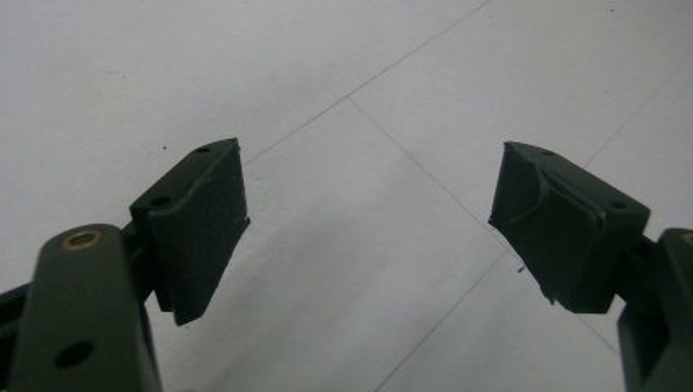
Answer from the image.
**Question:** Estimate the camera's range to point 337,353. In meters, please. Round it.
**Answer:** Looks like 0.12 meters.

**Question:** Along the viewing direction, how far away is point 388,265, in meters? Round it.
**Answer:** The camera is 0.13 meters from point 388,265.

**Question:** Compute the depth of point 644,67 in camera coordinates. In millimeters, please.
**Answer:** Estimated at 179 millimeters.

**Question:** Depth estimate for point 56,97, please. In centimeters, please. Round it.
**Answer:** Estimated at 15 centimeters.

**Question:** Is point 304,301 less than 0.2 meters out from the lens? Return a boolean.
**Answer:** True

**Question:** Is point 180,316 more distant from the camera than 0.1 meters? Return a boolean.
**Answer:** False

